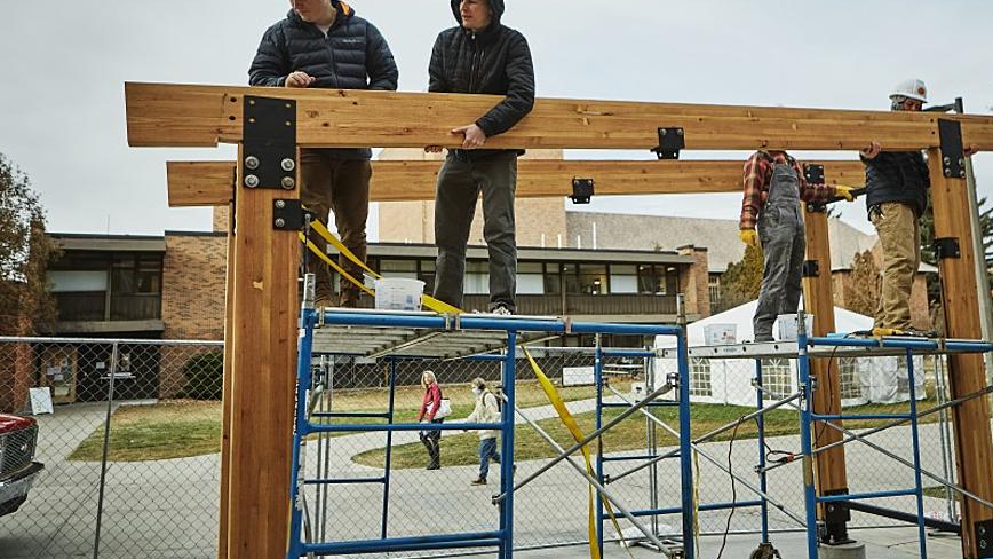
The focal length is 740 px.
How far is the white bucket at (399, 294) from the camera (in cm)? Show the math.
Edges: (374, 292), (423, 294)
True span ≈ 22.9 cm
Apparent span = √((423 − 374)² + (294 − 292)²) = 49 px
Distance = focal length × true span ÷ apparent span = 740 × 22.9 ÷ 49 = 345.8 cm
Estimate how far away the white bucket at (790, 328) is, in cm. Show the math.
Edges: (773, 327), (812, 327)
True span ≈ 25.2 cm
Apparent span = 812 − 773 = 39 px
Distance = focal length × true span ÷ apparent span = 740 × 25.2 ÷ 39 = 478.2 cm
